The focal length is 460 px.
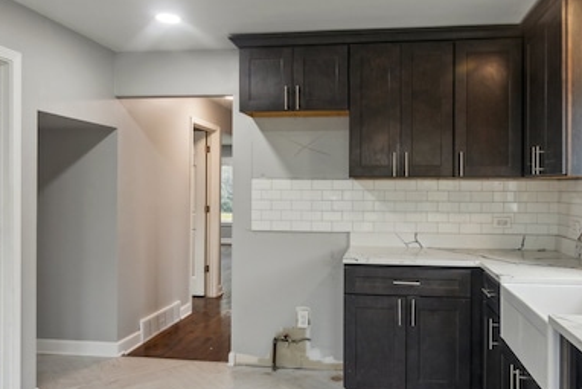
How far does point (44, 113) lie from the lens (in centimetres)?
321

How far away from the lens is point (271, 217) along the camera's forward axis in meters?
3.63

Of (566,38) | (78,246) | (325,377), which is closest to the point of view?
(566,38)

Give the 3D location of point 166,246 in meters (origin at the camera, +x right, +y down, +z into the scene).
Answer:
(-1.23, 0.52, 4.79)

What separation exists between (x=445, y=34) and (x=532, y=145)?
0.95 m

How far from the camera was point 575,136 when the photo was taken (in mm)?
2331

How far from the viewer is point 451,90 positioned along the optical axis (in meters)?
3.09

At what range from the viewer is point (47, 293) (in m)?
4.12

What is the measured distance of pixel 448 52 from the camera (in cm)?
308

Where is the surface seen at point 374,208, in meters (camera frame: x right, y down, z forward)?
(0.64, 0.10, 3.47)

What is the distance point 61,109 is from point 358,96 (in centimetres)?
203

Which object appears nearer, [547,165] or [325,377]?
[547,165]

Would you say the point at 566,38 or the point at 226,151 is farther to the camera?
the point at 226,151

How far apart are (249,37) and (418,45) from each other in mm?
1190

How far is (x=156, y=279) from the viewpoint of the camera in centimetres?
456

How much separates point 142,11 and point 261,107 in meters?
0.95

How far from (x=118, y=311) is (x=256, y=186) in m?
1.58

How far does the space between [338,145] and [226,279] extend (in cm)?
421

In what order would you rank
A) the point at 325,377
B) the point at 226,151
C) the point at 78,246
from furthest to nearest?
the point at 226,151 > the point at 78,246 > the point at 325,377

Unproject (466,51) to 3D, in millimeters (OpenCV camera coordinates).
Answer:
(1203, -974, 3058)

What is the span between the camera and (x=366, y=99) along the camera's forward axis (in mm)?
3194

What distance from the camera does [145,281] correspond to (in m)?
4.37
